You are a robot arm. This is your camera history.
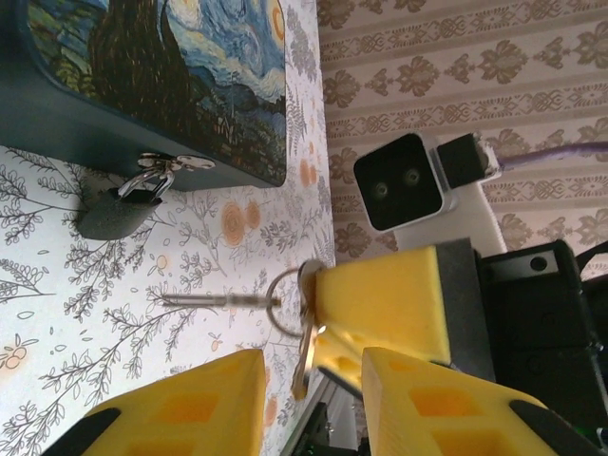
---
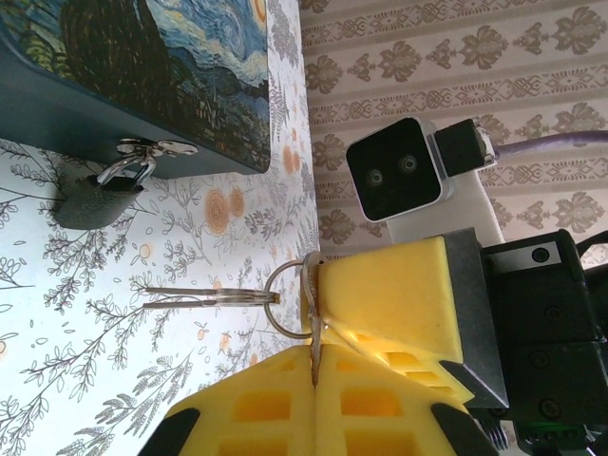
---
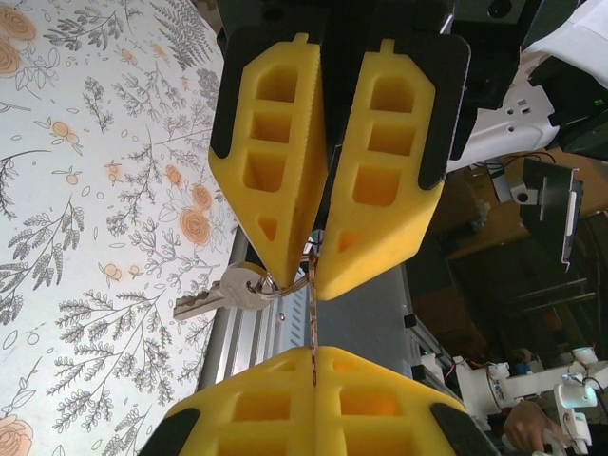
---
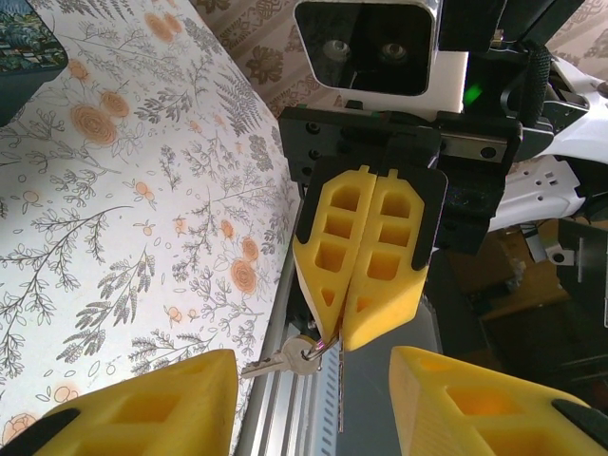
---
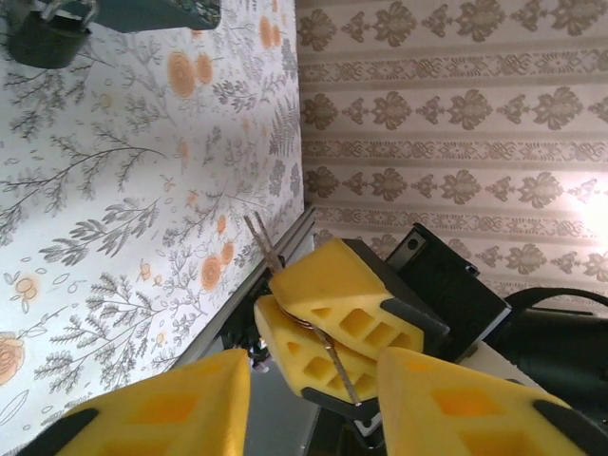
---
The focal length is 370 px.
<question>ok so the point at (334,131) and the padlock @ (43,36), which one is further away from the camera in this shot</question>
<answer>the point at (334,131)</answer>
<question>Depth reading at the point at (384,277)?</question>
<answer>0.142 m</answer>
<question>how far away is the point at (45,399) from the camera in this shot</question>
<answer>0.227 m</answer>
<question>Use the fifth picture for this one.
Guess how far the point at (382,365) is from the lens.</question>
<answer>0.088 m</answer>
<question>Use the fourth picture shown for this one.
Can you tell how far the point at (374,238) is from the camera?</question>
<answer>0.134 m</answer>
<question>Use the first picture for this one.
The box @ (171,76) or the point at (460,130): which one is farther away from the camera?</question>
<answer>the point at (460,130)</answer>
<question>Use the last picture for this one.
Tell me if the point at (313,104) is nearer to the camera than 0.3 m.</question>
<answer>no</answer>
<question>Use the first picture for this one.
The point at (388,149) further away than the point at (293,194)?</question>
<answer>no</answer>
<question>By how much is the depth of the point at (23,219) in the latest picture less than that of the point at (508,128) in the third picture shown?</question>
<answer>0.167 m</answer>
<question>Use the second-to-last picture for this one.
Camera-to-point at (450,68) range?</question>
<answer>0.123 m</answer>
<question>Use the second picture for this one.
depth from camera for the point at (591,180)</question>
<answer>0.591 m</answer>
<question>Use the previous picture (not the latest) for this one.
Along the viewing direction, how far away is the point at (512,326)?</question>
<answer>4.697 m</answer>
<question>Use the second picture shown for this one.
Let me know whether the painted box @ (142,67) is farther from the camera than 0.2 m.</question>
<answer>no</answer>
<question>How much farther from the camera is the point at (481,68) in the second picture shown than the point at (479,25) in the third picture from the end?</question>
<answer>0.492 m</answer>
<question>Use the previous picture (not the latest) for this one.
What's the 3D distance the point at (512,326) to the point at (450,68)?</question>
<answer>5.413 m</answer>
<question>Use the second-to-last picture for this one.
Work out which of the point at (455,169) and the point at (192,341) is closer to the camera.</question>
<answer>the point at (455,169)</answer>
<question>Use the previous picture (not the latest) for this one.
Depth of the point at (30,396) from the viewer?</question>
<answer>0.205 m</answer>
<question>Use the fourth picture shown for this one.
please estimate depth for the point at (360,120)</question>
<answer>0.156 m</answer>
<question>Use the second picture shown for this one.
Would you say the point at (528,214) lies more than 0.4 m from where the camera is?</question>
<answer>yes</answer>
